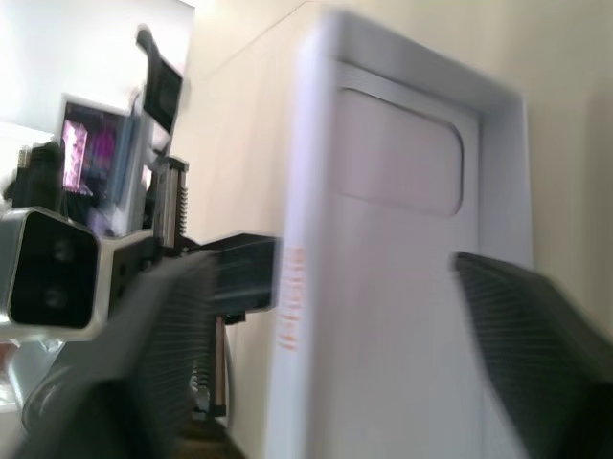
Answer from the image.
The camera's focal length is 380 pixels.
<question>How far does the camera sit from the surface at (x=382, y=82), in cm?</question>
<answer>13.6 cm</answer>
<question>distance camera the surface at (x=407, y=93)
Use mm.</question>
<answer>140 mm</answer>
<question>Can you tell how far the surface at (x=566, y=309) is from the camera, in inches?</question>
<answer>2.7 in</answer>
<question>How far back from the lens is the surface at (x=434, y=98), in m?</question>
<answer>0.145 m</answer>
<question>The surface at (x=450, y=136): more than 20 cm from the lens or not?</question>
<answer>no</answer>
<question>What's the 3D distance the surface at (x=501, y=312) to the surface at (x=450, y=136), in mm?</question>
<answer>88 mm</answer>
